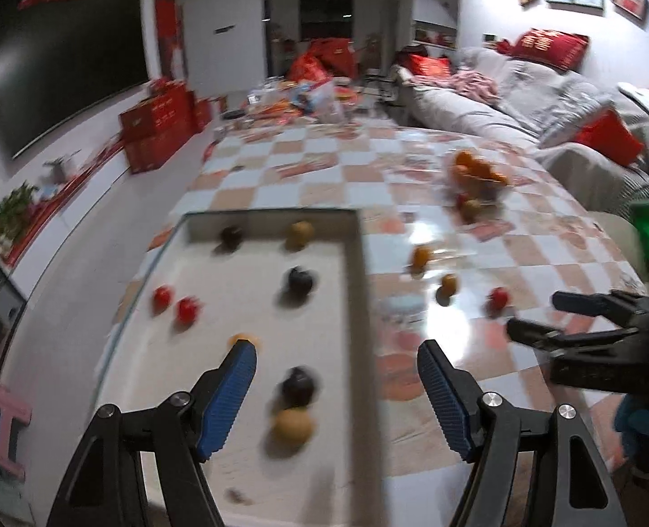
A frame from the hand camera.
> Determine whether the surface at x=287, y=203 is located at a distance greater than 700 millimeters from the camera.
No
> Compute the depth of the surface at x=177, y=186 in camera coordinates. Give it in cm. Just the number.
160.9
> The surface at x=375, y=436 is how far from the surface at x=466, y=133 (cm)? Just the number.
155.0
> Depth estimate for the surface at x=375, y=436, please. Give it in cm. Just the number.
15.2
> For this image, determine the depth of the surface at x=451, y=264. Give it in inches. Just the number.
11.1
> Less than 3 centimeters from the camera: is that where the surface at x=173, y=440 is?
No
